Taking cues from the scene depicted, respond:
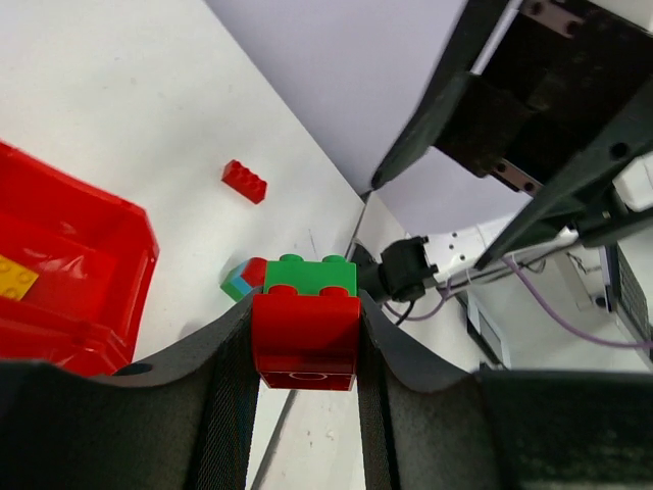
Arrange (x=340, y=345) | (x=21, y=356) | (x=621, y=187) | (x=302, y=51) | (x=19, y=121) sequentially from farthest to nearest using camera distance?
(x=302, y=51) → (x=621, y=187) → (x=19, y=121) → (x=21, y=356) → (x=340, y=345)

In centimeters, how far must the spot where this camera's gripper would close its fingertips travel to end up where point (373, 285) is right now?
48.4

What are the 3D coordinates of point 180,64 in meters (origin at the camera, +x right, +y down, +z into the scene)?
(-0.213, -0.268, 0.581)

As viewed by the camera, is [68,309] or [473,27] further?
[68,309]

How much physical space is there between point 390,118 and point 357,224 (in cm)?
21.1

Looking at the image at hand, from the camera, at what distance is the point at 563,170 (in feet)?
0.602

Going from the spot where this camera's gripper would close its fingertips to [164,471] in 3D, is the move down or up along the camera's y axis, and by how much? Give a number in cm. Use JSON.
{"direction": "down", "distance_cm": 1.7}

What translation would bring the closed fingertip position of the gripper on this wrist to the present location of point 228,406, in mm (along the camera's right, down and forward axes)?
(-16, 18, -60)

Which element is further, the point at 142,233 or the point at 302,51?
the point at 302,51

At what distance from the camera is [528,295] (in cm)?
103.6

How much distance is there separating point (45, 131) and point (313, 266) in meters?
0.389

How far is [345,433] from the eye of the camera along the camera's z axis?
1.740 ft

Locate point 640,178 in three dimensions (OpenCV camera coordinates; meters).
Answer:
(0.346, -0.076, 0.433)

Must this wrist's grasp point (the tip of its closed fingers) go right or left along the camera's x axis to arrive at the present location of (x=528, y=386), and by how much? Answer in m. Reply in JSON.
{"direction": "right", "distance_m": 0.023}

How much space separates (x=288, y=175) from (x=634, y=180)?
1.553ft

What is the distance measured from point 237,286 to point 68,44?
1.096 feet

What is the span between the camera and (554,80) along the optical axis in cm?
20.3

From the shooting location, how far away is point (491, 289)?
1.052m

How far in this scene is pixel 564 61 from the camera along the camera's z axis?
0.646 feet

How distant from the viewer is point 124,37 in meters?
0.518

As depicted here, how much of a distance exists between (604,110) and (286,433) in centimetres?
42.1

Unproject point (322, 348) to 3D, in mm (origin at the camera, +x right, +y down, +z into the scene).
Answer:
(-1, 29, 116)

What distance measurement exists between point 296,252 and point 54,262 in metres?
0.327

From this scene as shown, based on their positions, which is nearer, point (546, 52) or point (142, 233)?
point (546, 52)

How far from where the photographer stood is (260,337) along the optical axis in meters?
0.116

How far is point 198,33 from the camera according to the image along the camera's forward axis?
0.644 meters

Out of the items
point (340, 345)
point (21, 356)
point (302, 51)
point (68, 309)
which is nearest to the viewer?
point (340, 345)
